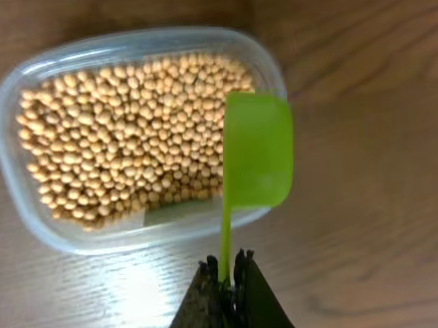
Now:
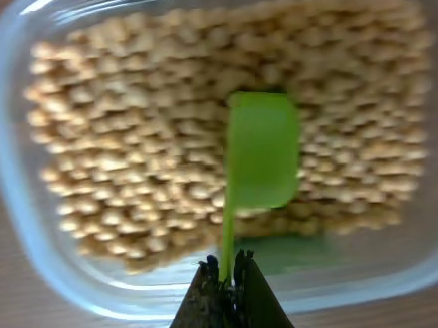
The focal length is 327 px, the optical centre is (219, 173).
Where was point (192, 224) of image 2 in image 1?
[127, 196]
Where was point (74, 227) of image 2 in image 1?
[49, 201]
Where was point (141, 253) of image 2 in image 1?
[93, 217]
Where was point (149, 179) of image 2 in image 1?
[96, 168]
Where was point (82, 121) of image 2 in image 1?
[52, 134]
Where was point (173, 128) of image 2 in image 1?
[109, 136]
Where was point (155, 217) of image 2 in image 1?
[102, 193]
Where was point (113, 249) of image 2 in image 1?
[75, 214]
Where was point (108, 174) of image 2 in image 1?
[70, 166]
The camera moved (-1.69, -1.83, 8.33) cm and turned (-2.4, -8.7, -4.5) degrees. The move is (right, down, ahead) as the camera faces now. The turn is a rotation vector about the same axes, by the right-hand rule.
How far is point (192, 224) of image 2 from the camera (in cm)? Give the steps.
Same point in image 1: (127, 196)
Lens distortion: small
Corrected for the turn = (127, 196) rotated by (2.4, 8.7, 4.5) degrees = (178, 177)
Parallax in y = 177 - 224 = -47 px
Pixels from centre = 177 - 173 = 4 px
Depth = (focal length * move down - pixels from centre * move ahead) / parallax = (327 * (-1.83) - 4 * 8.33) / (-47) = (-598.41 - 33.32) / (-47) = -631.73 / (-47) = 13.4 cm
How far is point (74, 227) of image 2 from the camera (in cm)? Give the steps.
Same point in image 1: (49, 201)
Lens distortion: small
Corrected for the turn = (49, 201) rotated by (2.4, 8.7, 4.5) degrees = (107, 175)
Parallax in y = 175 - 227 = -52 px
Pixels from centre = 175 - 173 = 2 px
Depth = (focal length * move down - pixels from centre * move ahead) / parallax = (327 * (-1.83) - 2 * 8.33) / (-52) = (-598.41 - 16.66) / (-52) = -615.07 / (-52) = 11.8 cm
